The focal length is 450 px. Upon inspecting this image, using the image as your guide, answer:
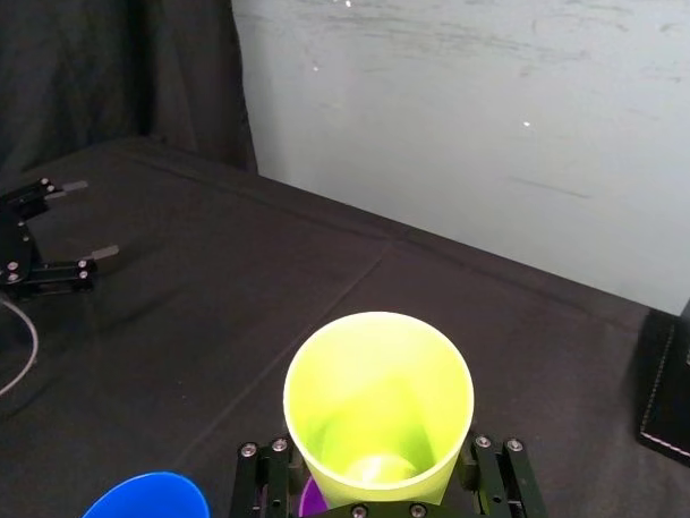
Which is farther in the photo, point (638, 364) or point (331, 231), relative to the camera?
point (331, 231)

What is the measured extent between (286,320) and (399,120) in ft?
1.60

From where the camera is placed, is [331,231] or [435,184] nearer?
[331,231]

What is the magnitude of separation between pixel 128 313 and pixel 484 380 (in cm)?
33.6

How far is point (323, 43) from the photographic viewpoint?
78.8 centimetres

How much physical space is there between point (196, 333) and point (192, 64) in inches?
21.27

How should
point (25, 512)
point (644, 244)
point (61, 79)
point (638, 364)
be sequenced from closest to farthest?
point (25, 512), point (638, 364), point (644, 244), point (61, 79)

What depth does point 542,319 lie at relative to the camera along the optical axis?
0.40 m

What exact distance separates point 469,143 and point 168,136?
0.54 metres

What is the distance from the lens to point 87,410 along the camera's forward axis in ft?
1.14

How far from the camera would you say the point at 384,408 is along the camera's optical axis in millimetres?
179

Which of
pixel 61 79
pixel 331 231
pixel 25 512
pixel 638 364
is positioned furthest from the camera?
pixel 61 79

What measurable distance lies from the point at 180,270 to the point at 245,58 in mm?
611

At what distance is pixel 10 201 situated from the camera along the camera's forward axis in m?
0.35

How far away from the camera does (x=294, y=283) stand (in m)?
0.46

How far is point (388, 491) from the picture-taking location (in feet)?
0.41

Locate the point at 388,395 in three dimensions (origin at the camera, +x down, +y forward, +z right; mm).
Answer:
(54, 176, 17)

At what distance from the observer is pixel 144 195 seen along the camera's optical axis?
0.63 m

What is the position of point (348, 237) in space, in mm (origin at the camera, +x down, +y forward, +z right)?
(-25, 516, 4)

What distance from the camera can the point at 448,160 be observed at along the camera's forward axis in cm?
75.5

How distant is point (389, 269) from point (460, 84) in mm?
364

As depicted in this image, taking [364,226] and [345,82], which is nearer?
[364,226]

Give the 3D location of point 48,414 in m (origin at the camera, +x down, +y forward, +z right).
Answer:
(0.122, 0.347, -0.234)
